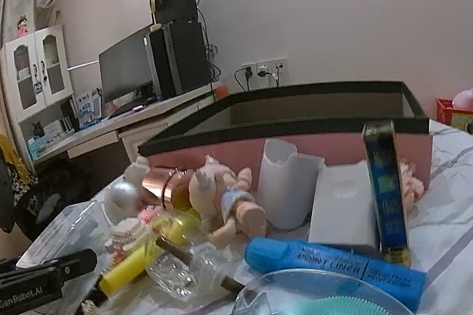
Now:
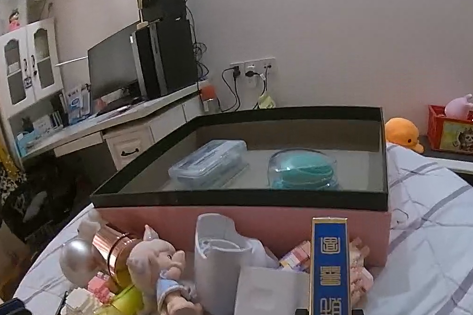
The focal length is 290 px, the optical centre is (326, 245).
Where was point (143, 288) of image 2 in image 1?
[203, 210]
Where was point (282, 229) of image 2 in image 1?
[338, 154]
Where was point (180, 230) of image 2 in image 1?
[237, 166]
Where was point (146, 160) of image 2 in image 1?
[190, 122]
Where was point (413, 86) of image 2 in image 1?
[421, 82]
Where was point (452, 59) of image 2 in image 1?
[456, 54]
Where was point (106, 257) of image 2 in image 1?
[159, 192]
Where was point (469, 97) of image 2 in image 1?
out of view
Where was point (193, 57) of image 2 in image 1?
[205, 59]
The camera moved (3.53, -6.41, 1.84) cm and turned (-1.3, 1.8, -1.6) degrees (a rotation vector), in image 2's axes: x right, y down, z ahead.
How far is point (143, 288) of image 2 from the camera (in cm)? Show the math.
Match in image 1: (203, 210)
Lens distortion: too large to triangulate
Depth: about 17.3 cm
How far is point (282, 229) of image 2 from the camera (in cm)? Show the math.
Match in image 1: (338, 154)
Lens distortion: small
Without the rotation = (338, 154) rotated by (1.3, -1.8, 1.6) degrees = (332, 147)
Disparity in y = 147 - 229 = -82 px
Pixels from centre = 147 - 245 = -98 px
Depth = (focal length * move down - pixels from centre * move ahead) / disparity = (290 * (-6.41) - (-98) * 1.84) / (-82) = (-1858.9 - (-180.32)) / (-82) = -1678.58 / (-82) = 20.5 cm
